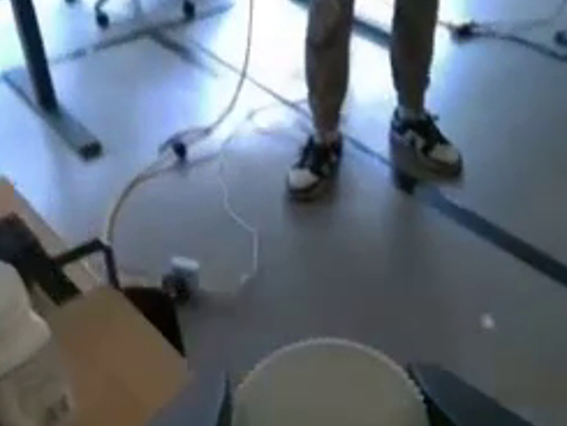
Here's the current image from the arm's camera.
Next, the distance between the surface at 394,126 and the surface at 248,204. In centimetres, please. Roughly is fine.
The straight-line distance between the surface at 394,126 and the surface at 248,204 is 54 cm.
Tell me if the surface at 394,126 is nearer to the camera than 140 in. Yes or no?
yes
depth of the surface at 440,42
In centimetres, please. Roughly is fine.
From the lens, the surface at 440,42 is about 296 cm away.
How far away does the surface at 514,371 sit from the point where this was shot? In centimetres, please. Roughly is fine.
The range from the camera to the surface at 514,371 is 161 cm.
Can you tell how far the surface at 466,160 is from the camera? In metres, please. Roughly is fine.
The range from the camera to the surface at 466,160 is 2.29 m.
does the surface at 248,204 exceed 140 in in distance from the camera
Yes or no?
no
